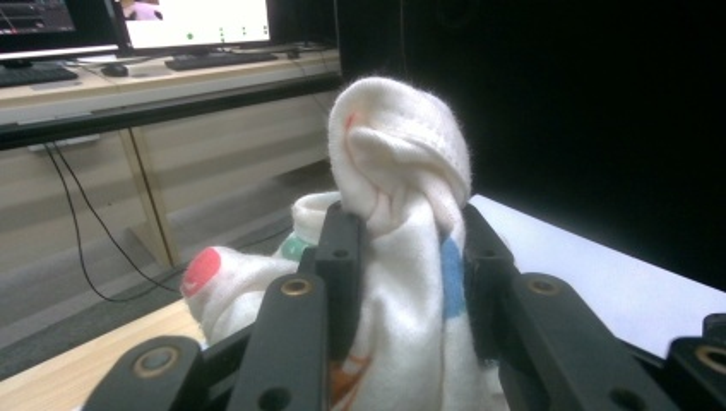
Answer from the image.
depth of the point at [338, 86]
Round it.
The camera is 5 ft from the point at [338, 86].
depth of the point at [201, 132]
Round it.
The camera is 5 ft from the point at [201, 132].
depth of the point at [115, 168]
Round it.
The camera is 4 ft from the point at [115, 168].
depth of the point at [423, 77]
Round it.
The camera is 5 ft from the point at [423, 77].
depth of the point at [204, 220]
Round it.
The camera is 6 ft from the point at [204, 220].
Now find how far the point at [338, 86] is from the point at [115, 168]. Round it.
I'd say 3 ft.
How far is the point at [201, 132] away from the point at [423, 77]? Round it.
Roughly 3 ft in a straight line.
